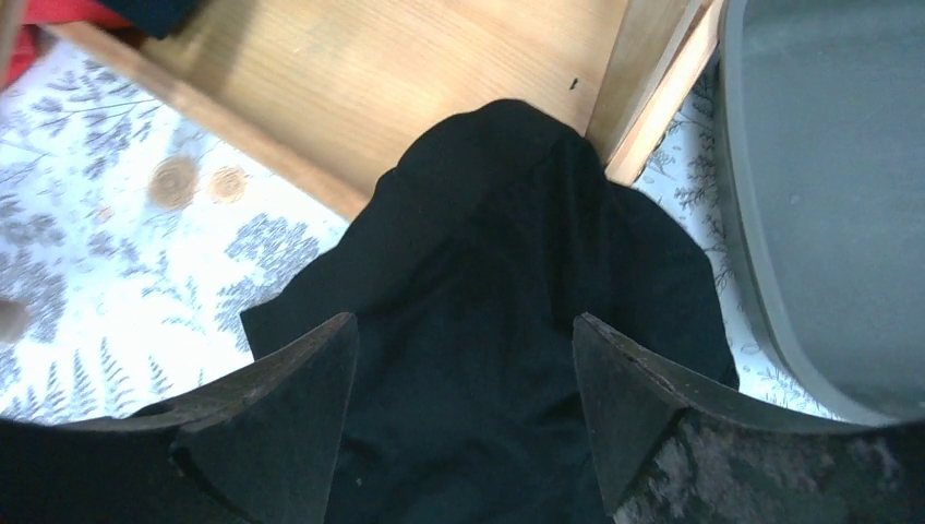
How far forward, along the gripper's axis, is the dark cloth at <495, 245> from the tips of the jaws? Roughly 3.1 inches.
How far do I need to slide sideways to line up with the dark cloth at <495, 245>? Estimate: 0.6 inches to the right.
